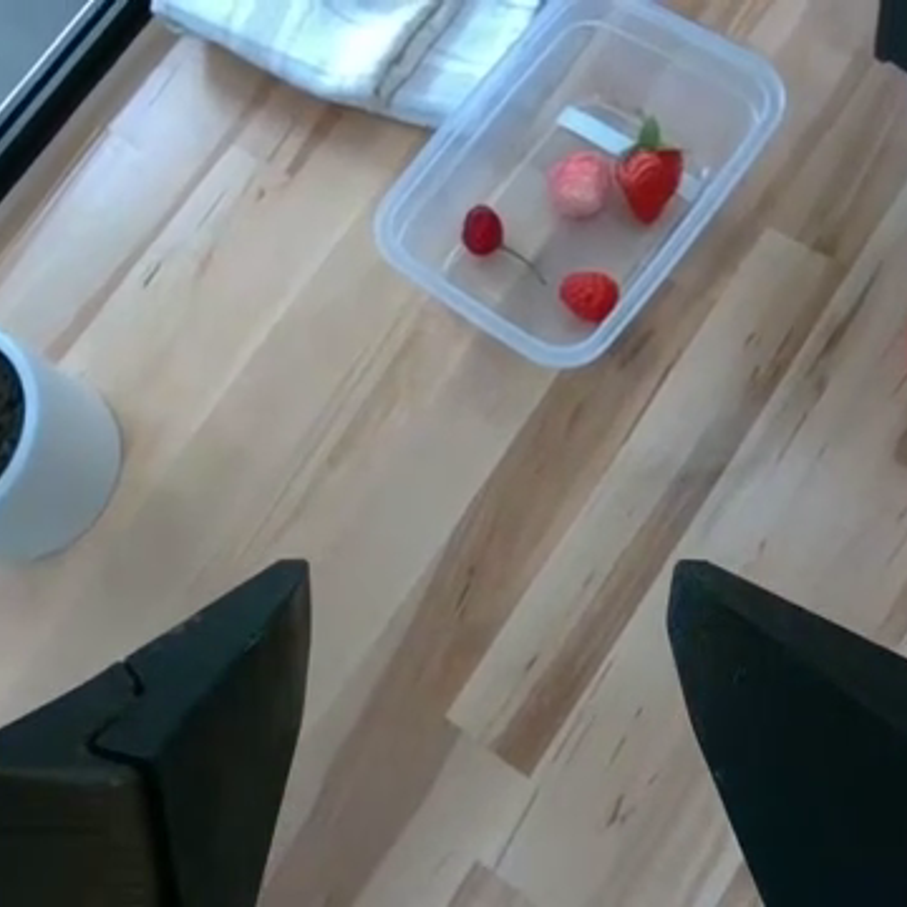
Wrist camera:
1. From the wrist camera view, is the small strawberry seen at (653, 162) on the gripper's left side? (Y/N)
N.
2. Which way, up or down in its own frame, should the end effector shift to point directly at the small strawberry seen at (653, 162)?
Up.
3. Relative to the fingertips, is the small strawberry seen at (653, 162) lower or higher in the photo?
Higher.
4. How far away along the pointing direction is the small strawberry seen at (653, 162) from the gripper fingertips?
Roughly 30.8 cm.
